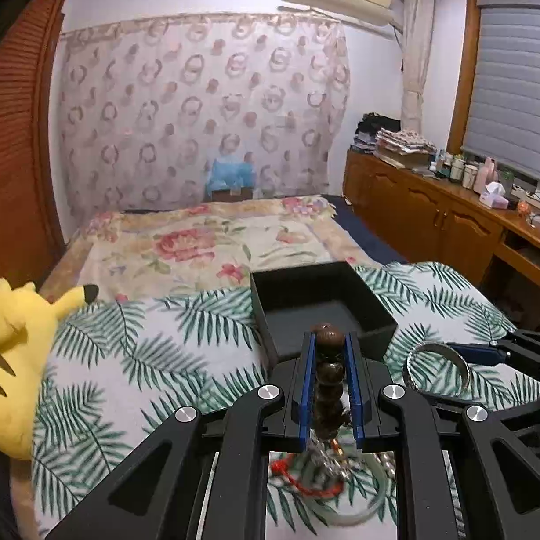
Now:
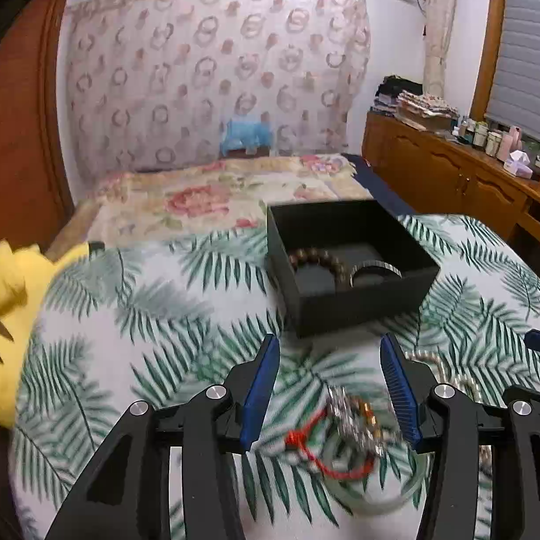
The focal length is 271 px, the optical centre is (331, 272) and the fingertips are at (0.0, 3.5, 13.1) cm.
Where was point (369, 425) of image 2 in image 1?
[337, 455]
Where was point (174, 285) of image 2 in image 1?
[173, 340]
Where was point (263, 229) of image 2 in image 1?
[247, 288]
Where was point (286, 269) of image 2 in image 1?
[266, 331]
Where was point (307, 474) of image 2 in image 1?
[289, 494]
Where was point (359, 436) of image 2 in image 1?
[329, 463]
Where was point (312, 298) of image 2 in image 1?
[288, 356]
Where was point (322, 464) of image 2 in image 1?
[301, 486]
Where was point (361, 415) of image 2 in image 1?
[330, 447]
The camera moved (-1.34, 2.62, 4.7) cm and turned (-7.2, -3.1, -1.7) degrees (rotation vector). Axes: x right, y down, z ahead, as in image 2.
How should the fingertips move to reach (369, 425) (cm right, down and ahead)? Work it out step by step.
In image 1: (337, 455)
Lens distortion: too large to triangulate
Estimated depth ≈ 15.6 cm
Right of the camera ≈ 2.5 cm
Down from the camera ≈ 10.0 cm
Offset = (right, down, depth) - fingertips = (2.5, 10.0, 15.6) - (0.0, 3.5, 13.1) = (2.5, 6.5, 2.5) cm
Would closing now pinch that exact spot? no
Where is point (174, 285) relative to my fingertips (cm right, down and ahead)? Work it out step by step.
In image 1: (173, 340)
Lens distortion: too large to triangulate
Estimated depth ≈ 24.1 cm
Right of the camera ≈ -15.8 cm
Down from the camera ≈ 1.3 cm
Offset = (right, down, depth) - fingertips = (-15.8, 1.3, 24.1) - (0.0, 3.5, 13.1) = (-15.8, -2.2, 11.0) cm
Would closing now pinch that exact spot? no
